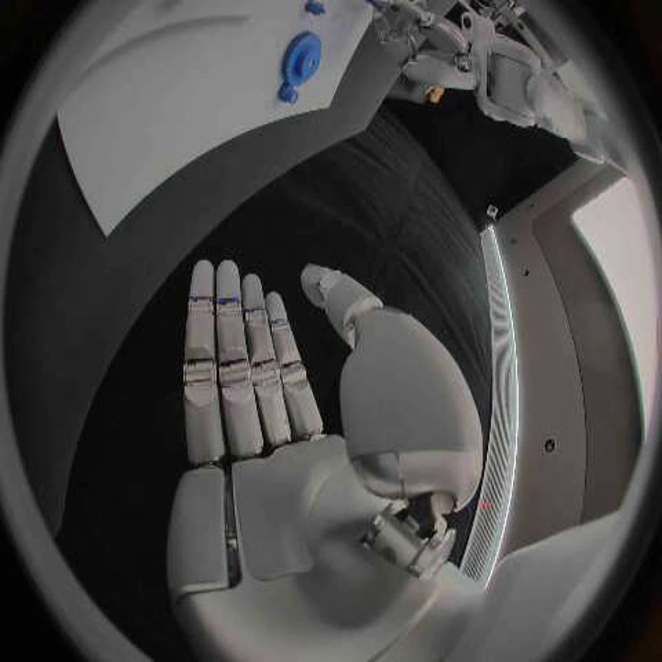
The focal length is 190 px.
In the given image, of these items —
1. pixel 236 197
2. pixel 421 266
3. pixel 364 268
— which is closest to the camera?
pixel 236 197

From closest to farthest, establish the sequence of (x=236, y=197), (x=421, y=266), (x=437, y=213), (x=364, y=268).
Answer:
(x=236, y=197)
(x=364, y=268)
(x=421, y=266)
(x=437, y=213)

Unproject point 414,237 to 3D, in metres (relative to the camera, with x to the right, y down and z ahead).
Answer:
(0.571, -0.473, 1.048)

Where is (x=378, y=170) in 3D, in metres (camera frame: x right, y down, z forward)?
(0.368, -0.887, 1.067)

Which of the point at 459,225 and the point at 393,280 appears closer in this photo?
the point at 393,280

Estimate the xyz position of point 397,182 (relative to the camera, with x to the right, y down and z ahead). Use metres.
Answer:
(0.540, -0.881, 1.150)

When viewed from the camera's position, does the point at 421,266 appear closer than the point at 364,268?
No

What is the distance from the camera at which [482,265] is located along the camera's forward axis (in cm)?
173.9

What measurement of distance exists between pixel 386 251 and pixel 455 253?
998mm

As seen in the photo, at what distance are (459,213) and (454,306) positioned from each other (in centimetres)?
147.0

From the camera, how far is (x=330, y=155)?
87.9 centimetres

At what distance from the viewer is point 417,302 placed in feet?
2.977

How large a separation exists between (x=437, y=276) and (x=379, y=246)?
0.528m

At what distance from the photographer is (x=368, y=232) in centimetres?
85.5

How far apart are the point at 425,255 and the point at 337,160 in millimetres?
726

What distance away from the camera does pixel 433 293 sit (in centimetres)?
100.9

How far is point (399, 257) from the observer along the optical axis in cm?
92.1

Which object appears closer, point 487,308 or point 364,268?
point 364,268

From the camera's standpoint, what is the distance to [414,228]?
3.546ft

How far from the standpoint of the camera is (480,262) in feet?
5.699

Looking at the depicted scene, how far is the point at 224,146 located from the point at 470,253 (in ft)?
7.598

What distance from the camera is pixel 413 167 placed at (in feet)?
4.580

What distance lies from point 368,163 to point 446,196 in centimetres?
131.5
